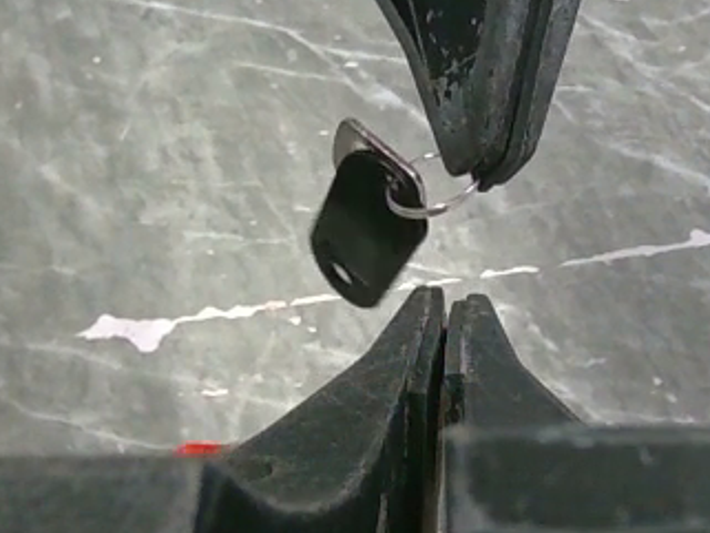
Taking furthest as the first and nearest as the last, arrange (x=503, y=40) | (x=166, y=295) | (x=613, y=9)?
1. (x=613, y=9)
2. (x=166, y=295)
3. (x=503, y=40)

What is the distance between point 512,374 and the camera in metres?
0.101

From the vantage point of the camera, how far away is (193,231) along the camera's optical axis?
1.393 ft

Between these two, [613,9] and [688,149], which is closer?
[688,149]

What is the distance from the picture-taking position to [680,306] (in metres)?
0.435

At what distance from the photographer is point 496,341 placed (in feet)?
0.379

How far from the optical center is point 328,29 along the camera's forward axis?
0.488 metres

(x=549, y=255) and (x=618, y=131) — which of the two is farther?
(x=618, y=131)

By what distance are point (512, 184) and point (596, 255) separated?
58 mm

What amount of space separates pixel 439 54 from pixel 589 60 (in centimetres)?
37.9

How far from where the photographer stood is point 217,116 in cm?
45.4

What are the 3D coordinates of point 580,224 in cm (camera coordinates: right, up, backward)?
(12.0, 2.2, -45.1)

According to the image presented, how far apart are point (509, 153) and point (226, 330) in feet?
0.900

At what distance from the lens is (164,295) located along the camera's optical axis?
1.343 feet

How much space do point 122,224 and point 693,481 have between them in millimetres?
409

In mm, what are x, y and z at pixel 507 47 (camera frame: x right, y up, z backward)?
(25, 36, -141)

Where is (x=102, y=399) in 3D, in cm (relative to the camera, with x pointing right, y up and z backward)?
(-10.3, -5.4, -38.6)

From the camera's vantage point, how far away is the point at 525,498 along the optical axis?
3.3 centimetres

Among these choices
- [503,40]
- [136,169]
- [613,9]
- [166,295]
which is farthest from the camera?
[613,9]

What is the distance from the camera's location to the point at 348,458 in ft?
0.264

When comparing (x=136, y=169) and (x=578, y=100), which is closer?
(x=136, y=169)

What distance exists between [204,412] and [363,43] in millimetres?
222

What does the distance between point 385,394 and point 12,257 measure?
13.68 inches
